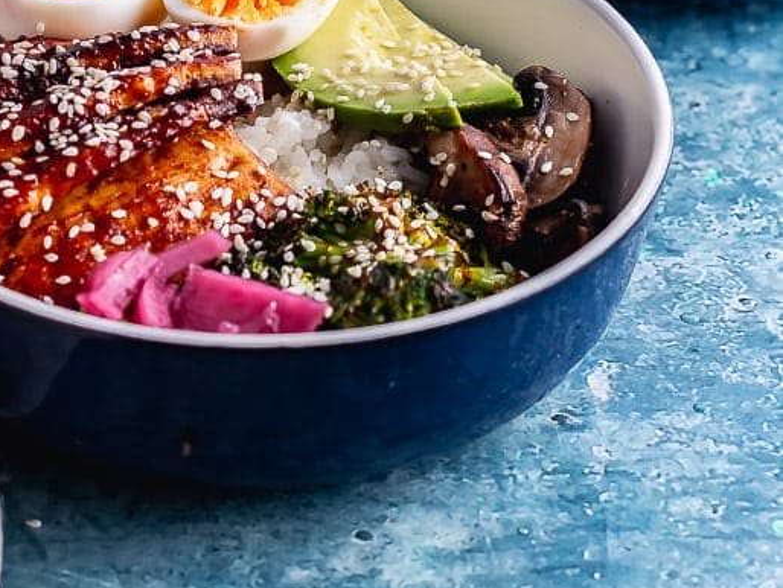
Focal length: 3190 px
### Are the camera and the surface at 281,25 less than 430mm apart? Write 1 for yes and 0 for no.
0

### the depth at the roasted broccoli floret at 372,256?
660mm

### need distance the surface at 223,217 to the ceramic bowl at 322,369
51mm

### Camera-to-surface at 745,218 range?
738mm

### How far is the ceramic bowl at 322,369 from me, looking through this camera?
634mm

### Estimate depth: the surface at 223,217.
672mm

### Could you estimate how far the surface at 728,79 is from the camera?
779mm

### I'd like to know the distance between the surface at 745,218 and the roasted broccoli floret at 372,256.
119mm

